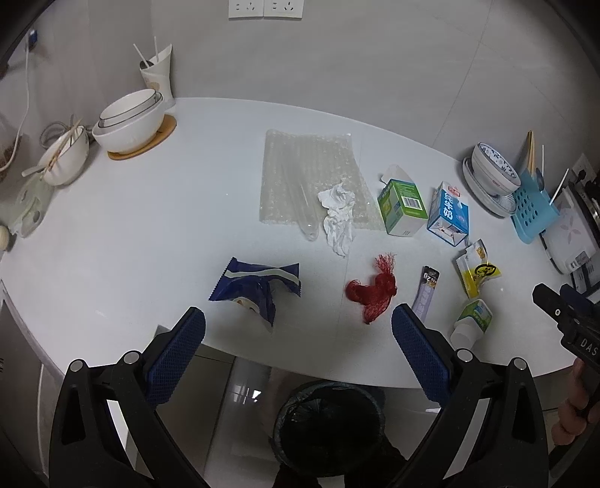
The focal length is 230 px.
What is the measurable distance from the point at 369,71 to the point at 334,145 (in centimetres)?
20.9

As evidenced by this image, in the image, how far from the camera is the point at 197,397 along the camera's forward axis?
0.476 m

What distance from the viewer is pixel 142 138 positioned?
1.169 feet

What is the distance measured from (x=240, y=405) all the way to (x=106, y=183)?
0.949 m

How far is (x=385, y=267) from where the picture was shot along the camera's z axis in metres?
0.272

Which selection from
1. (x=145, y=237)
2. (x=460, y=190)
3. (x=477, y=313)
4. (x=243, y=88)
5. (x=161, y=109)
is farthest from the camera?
(x=243, y=88)

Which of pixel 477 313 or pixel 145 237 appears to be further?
pixel 145 237

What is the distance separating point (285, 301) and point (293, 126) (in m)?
0.379

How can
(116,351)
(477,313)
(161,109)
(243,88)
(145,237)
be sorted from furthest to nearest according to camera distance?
(243,88), (161,109), (145,237), (477,313), (116,351)

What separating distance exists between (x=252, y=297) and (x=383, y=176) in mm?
303

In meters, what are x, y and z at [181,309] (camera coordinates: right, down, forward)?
(-0.139, 0.074, 0.243)

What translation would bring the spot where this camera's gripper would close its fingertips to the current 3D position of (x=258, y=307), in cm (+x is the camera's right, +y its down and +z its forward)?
(-4.5, 3.4, 12.4)

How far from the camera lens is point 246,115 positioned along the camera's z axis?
0.470 meters

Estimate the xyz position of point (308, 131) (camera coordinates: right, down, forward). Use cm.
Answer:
(2.4, -24.6, 45.1)

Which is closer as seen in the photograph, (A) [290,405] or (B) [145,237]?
(B) [145,237]

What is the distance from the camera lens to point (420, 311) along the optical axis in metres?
0.266

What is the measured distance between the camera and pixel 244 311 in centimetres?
25.3

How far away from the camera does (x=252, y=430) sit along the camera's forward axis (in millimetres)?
754

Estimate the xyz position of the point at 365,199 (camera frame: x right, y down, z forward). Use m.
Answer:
(0.111, -0.077, 0.361)

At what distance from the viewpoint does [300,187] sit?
0.359m

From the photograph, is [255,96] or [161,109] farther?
[255,96]

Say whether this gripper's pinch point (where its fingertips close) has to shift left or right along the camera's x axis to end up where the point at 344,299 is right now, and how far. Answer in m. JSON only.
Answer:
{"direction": "right", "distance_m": 0.057}

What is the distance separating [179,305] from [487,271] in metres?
0.460

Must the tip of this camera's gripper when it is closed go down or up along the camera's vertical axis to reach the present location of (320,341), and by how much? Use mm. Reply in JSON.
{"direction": "down", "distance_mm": 71}

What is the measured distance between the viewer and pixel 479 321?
225mm

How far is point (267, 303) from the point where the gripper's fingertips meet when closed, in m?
0.109

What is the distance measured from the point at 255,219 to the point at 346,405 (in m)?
0.660
